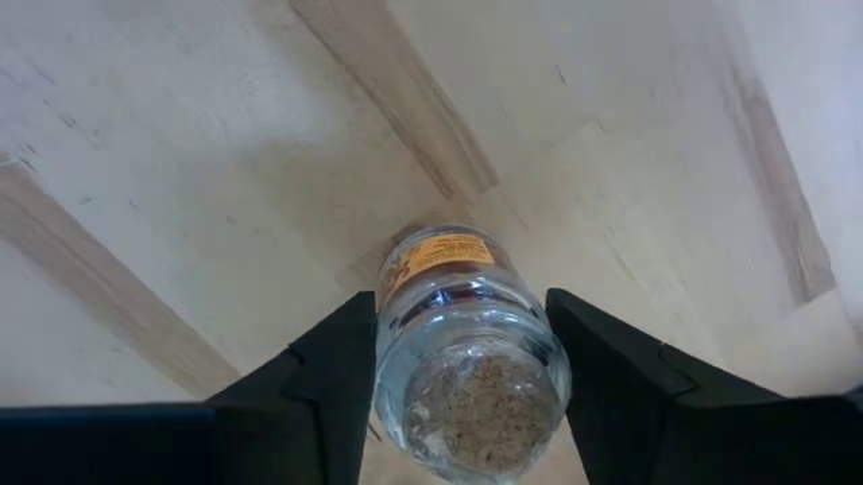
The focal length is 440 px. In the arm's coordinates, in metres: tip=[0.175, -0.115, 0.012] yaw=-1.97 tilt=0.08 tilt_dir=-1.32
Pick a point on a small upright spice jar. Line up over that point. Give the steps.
Small upright spice jar: at (471, 363)
Where the gripper would land: (470, 313)
Error right in the image ≈ -0.005 m
Error up in the image ≈ 0.009 m (as if seen from straight overhead; perspective puts the point's pixel below the landing spot)
Image right, in the arm's axes = (cos(yaw), sin(yaw)) = (cos(-1.97), sin(-1.97)) = (-0.389, -0.921)
Image up, in the arm's axes = (-sin(yaw), cos(yaw)) = (0.921, -0.389)
Move = error right × image right + error up × image up = -0.005 × (-0.389, -0.921) + 0.009 × (0.921, -0.389) = (0.010, 0.001) m
Target = tip + move = (0.175, -0.115) + (0.010, 0.001) = (0.185, -0.114) m
Length of the move = √(0.010² + 0.001²) = 0.010 m
Already lined up (within 0.02 m)? 0.010 < 0.02, so yes
